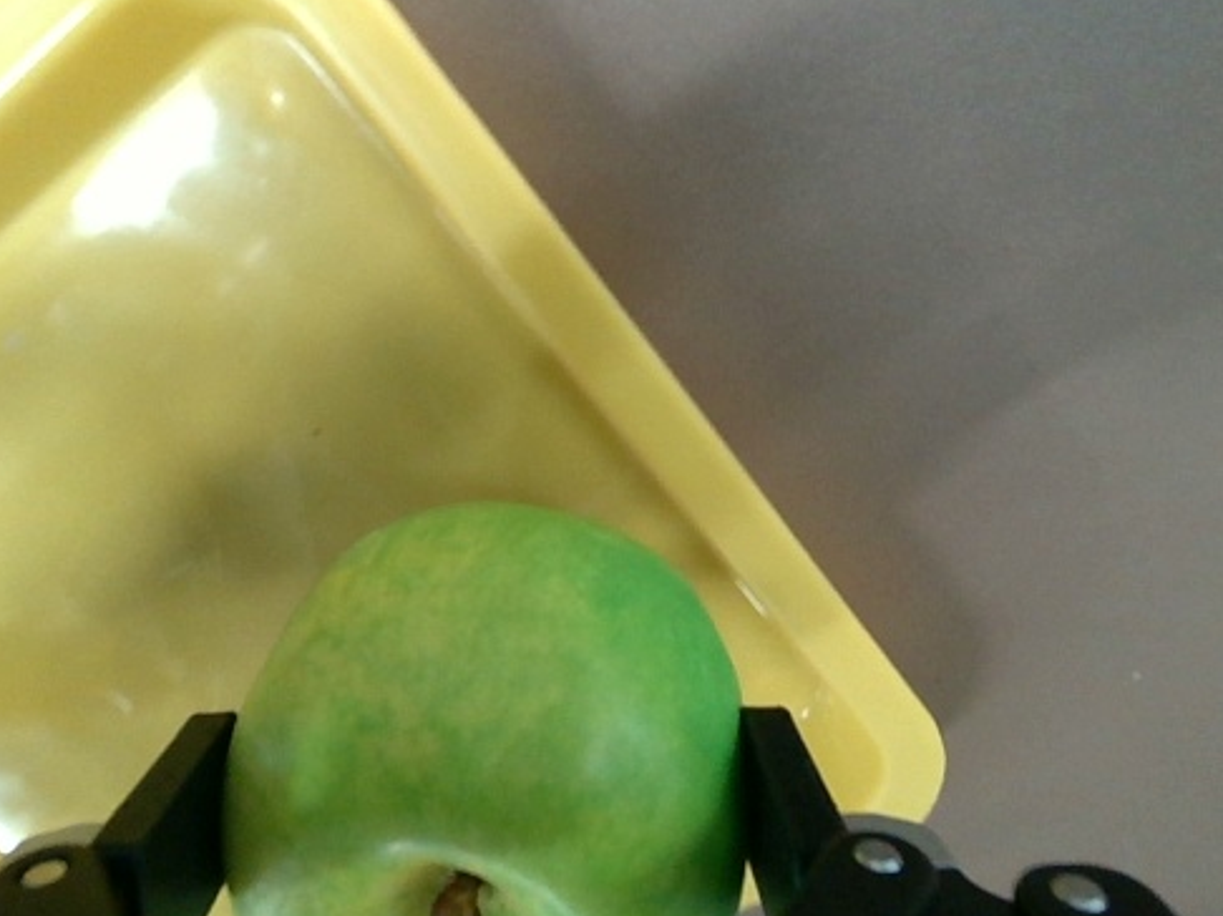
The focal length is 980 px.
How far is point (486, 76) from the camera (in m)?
0.18
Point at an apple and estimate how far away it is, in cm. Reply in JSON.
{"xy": [484, 776], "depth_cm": 12.3}
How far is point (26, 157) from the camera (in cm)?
17.3
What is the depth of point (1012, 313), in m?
0.20
